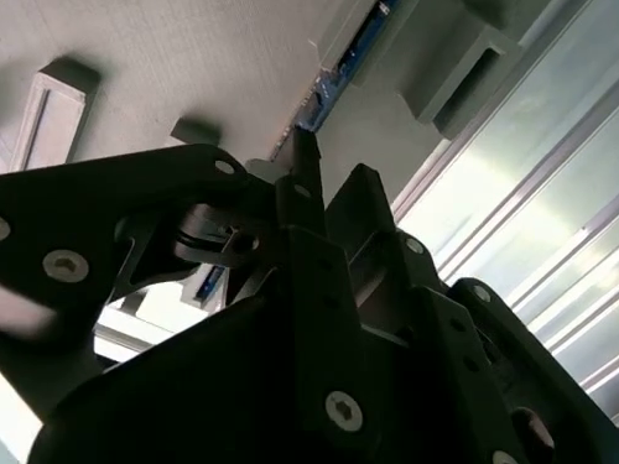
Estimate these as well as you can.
Q1. Does pixel <97, 12> lie beyond 30 centimetres of the camera? Return a boolean.
A1. false

Q2. Does pixel <573, 348> lie beyond 20 centimetres of the camera? Return a boolean.
A2. true

Q3. Does pixel <326, 334> lie beyond 18 centimetres of the camera? Return a boolean.
A3. false

Q4. Does pixel <280, 264> lie beyond 20 centimetres of the camera? Return a boolean.
A4. false

Q5. Does pixel <573, 114> lie beyond 42 centimetres of the camera? Return a boolean.
A5. false

Q6. Does pixel <489, 314> lie beyond 20 centimetres of the camera? Return a boolean.
A6. false

